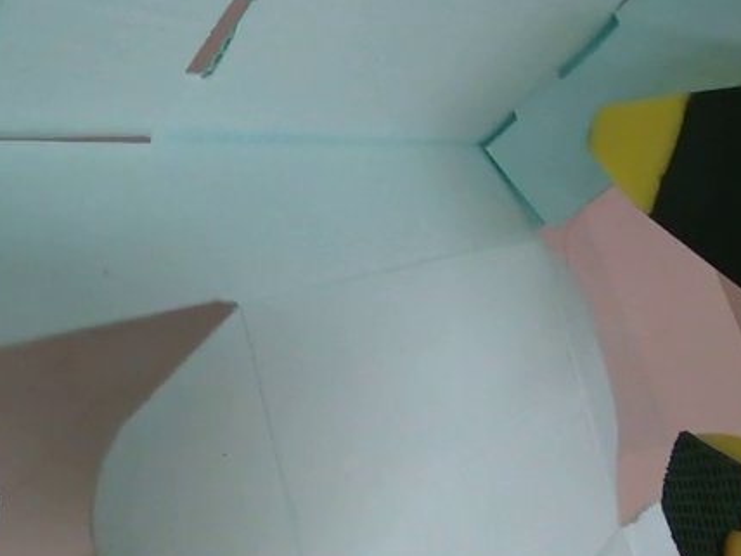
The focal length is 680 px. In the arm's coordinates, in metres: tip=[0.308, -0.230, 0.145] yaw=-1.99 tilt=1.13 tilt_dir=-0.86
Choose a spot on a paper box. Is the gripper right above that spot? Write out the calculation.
Paper box: pixel (438, 2)
Going straight down, the gripper lands at: (4, 530)
Error right in the picture: about 0.030 m
Error up in the picture: about 0.105 m
Picture right, in the arm's axes = (cos(yaw), sin(yaw)) = (cos(-1.99), sin(-1.99)) = (-0.407, -0.913)
Picture up, in the arm's axes = (-sin(yaw), cos(yaw)) = (0.913, -0.407)
Move = error right * picture right + error up * picture up = 0.030 * (-0.407, -0.913) + 0.105 * (0.913, -0.407) = (0.084, -0.070) m
Goal = tip + move = (0.308, -0.230) + (0.084, -0.070) = (0.392, -0.300) m
Length of the move = sqrt(0.084^2 + (-0.070)^2) = 0.109 m
Lined up (within 0.02 m)? 0.109 >= 0.02, so no
